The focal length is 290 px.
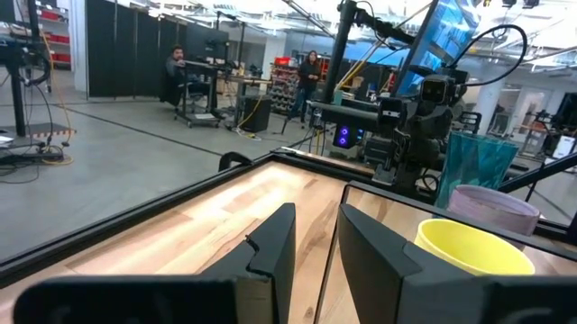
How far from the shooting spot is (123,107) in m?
4.511

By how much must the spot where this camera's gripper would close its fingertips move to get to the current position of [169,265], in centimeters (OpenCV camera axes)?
(-14.7, 9.4, 21.6)

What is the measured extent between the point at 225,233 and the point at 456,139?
384 mm

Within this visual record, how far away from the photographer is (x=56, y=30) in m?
4.744

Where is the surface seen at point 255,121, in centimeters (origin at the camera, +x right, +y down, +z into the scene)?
(-52.2, -64.3, 430.6)

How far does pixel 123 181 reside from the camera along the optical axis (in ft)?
7.436

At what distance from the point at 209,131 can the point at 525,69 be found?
4.814 m

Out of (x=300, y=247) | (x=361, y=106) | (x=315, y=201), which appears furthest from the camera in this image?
(x=361, y=106)

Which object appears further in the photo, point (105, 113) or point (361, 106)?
point (105, 113)

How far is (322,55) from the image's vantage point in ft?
16.178

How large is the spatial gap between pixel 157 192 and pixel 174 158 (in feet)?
2.434

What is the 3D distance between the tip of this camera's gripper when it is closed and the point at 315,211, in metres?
0.419

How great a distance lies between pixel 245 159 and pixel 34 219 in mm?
1726

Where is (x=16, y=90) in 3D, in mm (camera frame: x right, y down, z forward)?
(-2250, -610, 2371)

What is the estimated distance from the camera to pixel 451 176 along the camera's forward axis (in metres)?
0.471

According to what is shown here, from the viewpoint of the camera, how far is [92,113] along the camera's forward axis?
3.921m

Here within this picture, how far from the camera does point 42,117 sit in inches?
128.51

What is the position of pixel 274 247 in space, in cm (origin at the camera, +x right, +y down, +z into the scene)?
(-0.4, 2.0, 7.0)

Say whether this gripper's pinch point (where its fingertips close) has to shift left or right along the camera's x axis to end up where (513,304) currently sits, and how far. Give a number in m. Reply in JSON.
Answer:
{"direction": "right", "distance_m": 0.017}

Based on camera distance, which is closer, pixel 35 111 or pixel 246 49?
pixel 35 111

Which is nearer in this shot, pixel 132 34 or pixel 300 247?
pixel 300 247

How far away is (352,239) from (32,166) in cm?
297.9

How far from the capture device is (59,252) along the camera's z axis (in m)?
0.319

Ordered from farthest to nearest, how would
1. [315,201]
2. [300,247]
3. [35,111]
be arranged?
[35,111]
[315,201]
[300,247]

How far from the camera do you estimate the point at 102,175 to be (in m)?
2.311

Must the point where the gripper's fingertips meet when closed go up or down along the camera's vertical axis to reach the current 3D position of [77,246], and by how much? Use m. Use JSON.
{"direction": "down", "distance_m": 0.075}

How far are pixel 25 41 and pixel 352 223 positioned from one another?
299.2 centimetres
